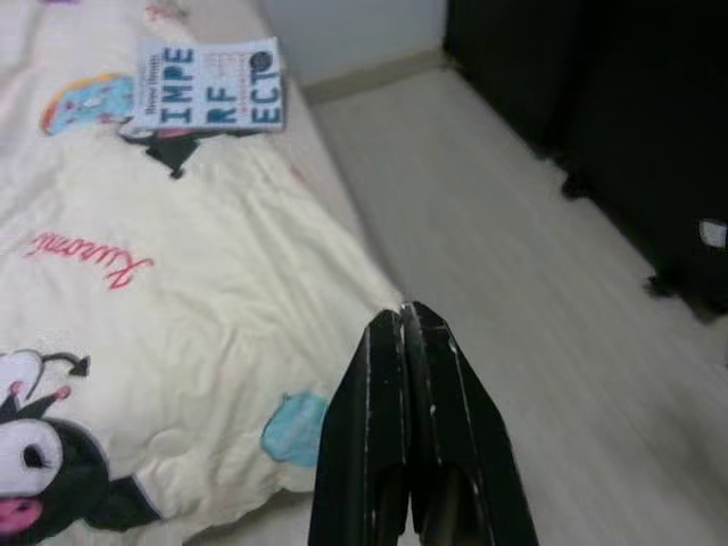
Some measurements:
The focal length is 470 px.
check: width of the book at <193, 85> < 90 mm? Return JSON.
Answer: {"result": false}
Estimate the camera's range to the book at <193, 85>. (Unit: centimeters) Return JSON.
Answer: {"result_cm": 65.2}
